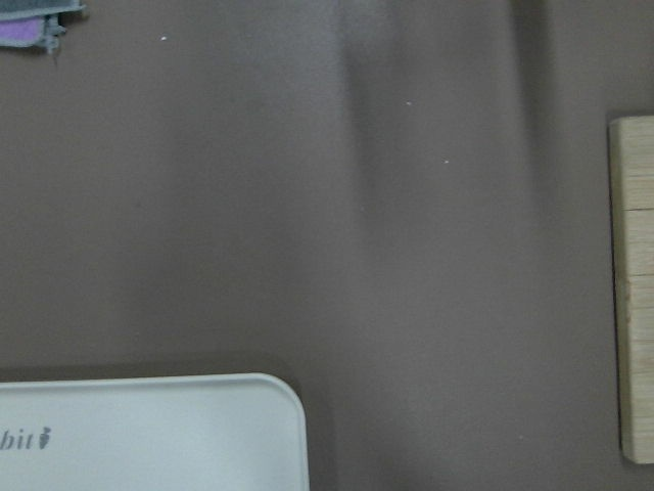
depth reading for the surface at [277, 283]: 34.3 centimeters
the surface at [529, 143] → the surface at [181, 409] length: 31.3 centimeters
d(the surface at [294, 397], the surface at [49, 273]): 20.3 centimeters
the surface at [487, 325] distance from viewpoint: 33.6 centimeters
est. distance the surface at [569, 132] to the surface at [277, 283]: 23.2 centimeters
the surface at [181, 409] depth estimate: 34.3 centimeters
